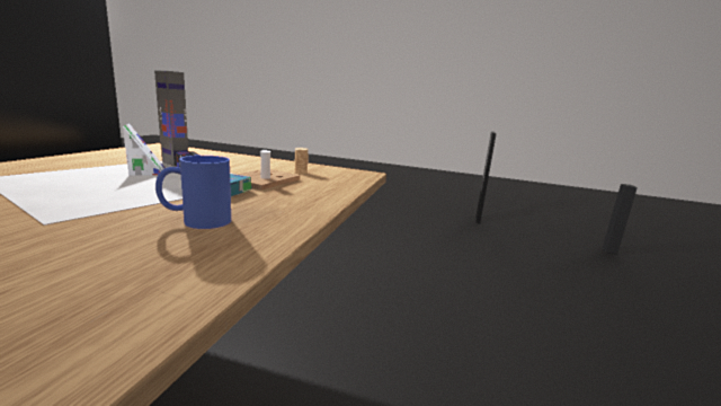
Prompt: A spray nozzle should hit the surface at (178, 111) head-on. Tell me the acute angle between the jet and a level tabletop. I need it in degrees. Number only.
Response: 0

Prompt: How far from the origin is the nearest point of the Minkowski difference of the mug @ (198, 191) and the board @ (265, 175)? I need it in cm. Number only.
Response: 17.6

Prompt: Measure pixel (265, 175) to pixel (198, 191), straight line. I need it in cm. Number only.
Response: 30.5

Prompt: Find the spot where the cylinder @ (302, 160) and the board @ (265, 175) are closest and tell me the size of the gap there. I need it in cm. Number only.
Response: 5.6

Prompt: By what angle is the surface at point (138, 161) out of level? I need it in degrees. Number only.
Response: 90

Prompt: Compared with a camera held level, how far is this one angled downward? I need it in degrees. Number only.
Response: 16

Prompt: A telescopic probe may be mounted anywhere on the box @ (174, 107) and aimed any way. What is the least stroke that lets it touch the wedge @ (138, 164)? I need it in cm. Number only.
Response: 4.2

